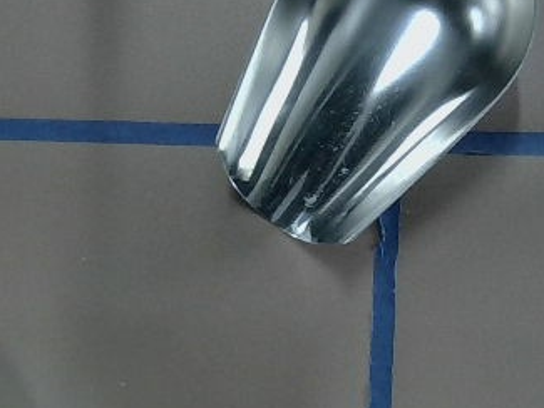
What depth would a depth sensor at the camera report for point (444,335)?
32.2cm

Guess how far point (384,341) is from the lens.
32.6cm

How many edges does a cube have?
Twelve edges

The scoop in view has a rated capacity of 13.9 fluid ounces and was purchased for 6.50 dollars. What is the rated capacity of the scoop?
13.9 fluid ounces

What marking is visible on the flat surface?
Straight blue lines

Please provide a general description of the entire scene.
A shiny, curved metal scoop extends into view from the upper right, above a flat greyish-brown surface. Blue strips run across the surface, one horizontally and another downward from beneath the scoop.

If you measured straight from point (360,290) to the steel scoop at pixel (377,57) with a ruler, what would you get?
9.7cm

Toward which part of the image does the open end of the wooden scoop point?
The scoop is made of shiny metal rather than wood, and its open end points toward the bottom of the image.

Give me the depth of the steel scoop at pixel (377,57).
31.3cm

